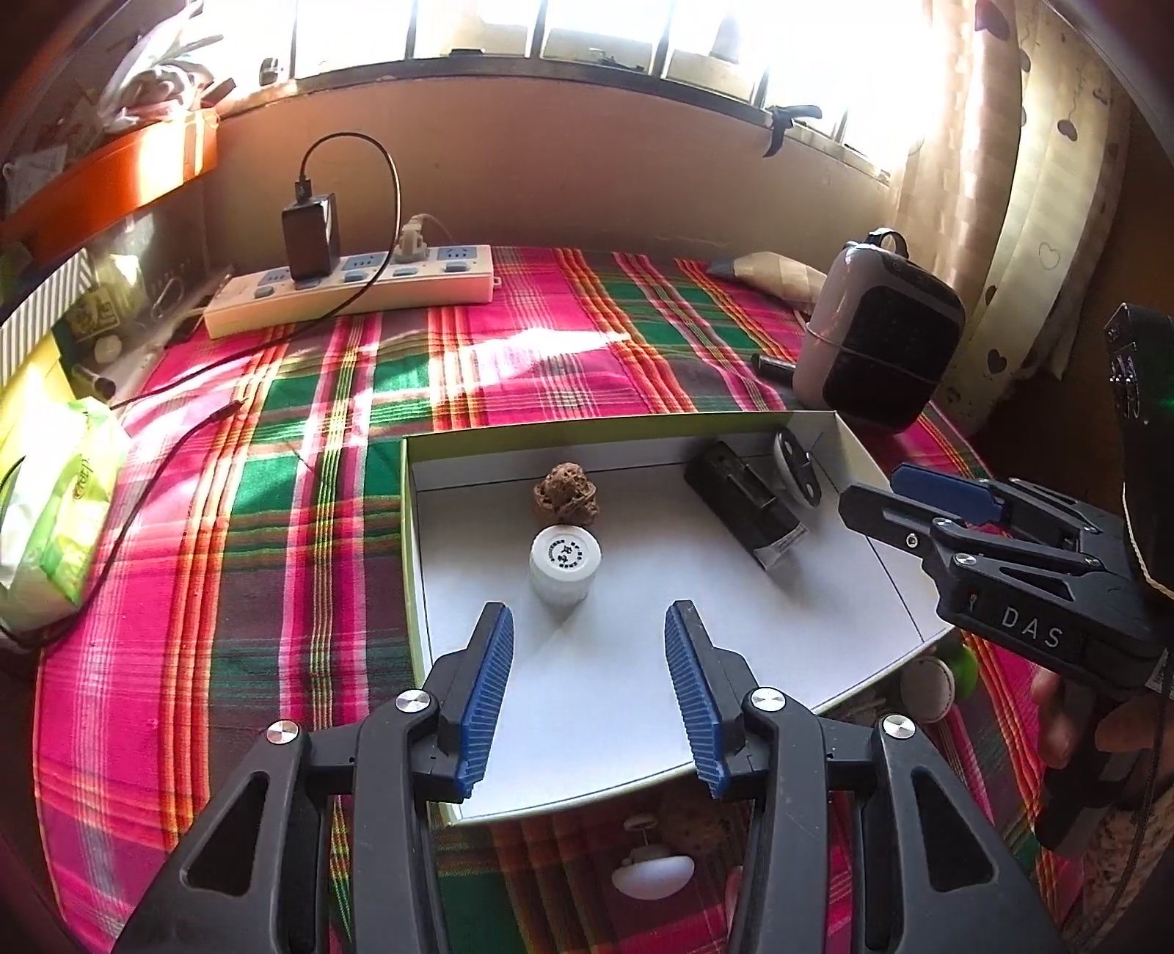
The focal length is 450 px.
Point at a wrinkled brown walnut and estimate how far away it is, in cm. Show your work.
Location: (564, 494)
Opposite edges: (560, 464), (569, 524)
Size in pixels = sqrt((569 - 560)**2 + (524 - 464)**2) = 61 px
Physical size ~ 2.5 cm
Distance from the camera = focal length * physical size / size in pixels = 450 * 2.5 / 61 = 18.4 cm
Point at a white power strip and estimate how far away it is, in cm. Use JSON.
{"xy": [454, 273], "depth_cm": 30.5}
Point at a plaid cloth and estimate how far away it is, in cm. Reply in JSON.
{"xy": [250, 601], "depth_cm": 15.2}
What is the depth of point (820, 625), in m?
0.187
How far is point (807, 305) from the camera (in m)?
0.416
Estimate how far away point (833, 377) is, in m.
0.264
